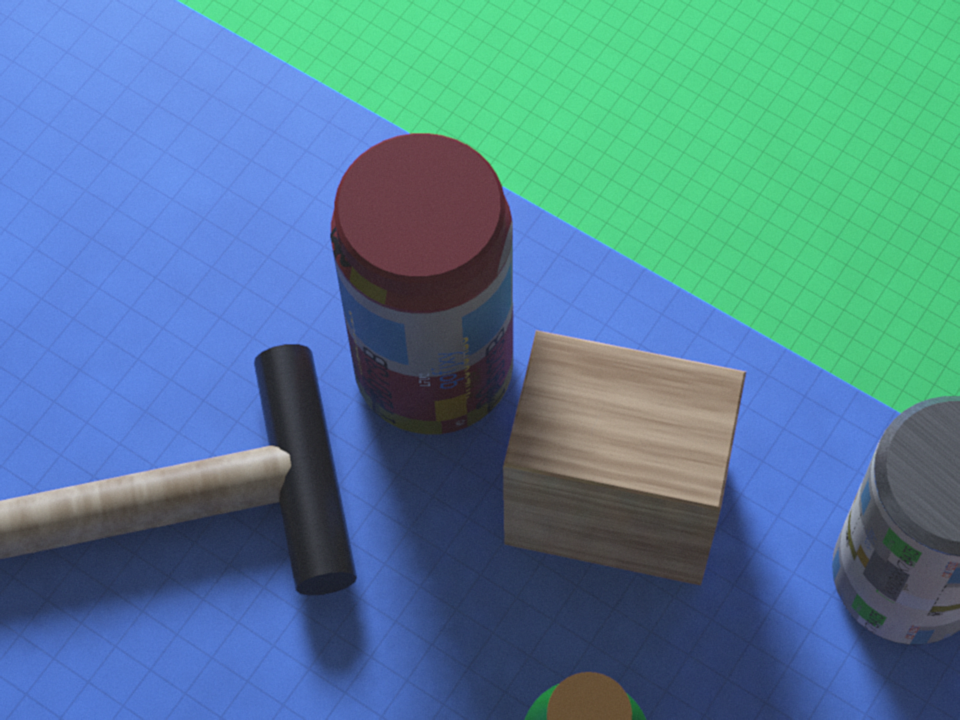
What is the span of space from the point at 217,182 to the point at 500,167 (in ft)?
3.13

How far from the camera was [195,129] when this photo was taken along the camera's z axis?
0.98 meters

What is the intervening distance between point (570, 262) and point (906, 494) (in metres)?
0.24

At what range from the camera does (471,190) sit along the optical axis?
2.592ft

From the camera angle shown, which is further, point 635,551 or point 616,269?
point 616,269

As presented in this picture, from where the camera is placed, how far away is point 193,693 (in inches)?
33.95

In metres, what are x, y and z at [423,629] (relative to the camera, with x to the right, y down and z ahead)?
(-0.024, 0.117, 0.873)

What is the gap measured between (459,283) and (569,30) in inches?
48.21

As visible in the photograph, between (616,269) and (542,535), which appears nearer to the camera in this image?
(542,535)

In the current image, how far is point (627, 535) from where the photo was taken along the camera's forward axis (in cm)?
84.2

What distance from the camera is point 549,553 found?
884mm

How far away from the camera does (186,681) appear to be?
86.5 cm

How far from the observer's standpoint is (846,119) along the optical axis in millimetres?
1922

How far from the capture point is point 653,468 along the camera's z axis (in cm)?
80.1

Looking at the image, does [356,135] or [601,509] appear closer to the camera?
[601,509]

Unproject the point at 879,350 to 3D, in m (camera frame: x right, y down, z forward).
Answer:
(0.360, -0.009, 1.820)

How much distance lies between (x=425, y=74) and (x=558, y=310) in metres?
1.05
